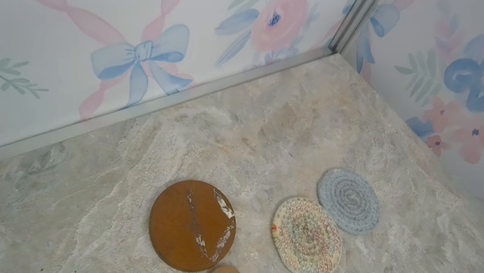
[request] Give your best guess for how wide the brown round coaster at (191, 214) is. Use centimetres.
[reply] My estimate is 10.5 centimetres.
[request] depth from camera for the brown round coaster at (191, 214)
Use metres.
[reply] The camera is 0.340 metres from the brown round coaster at (191, 214).
